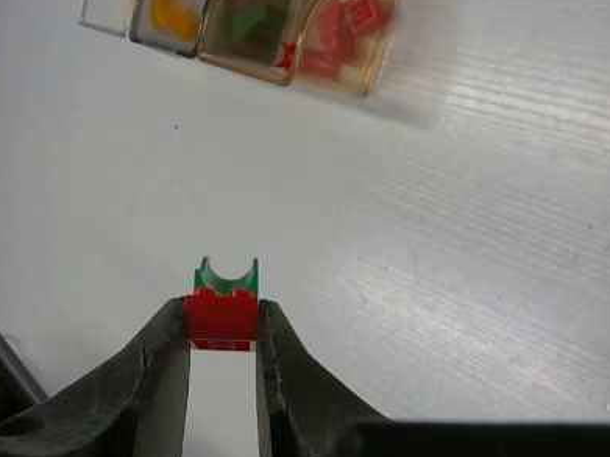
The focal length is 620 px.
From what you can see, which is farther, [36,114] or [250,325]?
[36,114]

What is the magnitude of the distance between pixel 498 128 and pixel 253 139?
0.555 ft

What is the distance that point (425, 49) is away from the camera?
0.320 m

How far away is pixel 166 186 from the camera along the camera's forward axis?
476mm

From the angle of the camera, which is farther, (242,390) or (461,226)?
(461,226)

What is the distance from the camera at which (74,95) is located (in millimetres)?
588

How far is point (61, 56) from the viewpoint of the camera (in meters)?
0.609

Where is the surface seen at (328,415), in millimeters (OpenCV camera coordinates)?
(3, 25, 82)

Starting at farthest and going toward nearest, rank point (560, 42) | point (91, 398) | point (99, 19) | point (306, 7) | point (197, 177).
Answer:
point (99, 19), point (197, 177), point (306, 7), point (560, 42), point (91, 398)

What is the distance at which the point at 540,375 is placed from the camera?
27.7 cm

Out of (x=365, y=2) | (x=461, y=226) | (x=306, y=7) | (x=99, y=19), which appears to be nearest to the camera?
(x=461, y=226)

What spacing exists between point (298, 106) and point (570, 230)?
0.578ft

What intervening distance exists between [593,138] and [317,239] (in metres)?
0.158

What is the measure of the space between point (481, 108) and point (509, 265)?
0.075m

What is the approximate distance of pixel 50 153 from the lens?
0.624 metres

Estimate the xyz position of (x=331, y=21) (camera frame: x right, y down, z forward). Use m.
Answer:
(0.014, -0.110, 0.330)

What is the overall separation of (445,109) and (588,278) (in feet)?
0.342

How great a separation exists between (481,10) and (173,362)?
25.9 cm

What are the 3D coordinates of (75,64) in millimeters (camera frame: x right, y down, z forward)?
(-227, -163, 589)

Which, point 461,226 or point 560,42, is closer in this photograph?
point 560,42

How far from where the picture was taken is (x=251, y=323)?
0.135 meters

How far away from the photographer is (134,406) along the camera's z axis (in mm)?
81

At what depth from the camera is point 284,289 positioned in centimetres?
38.5
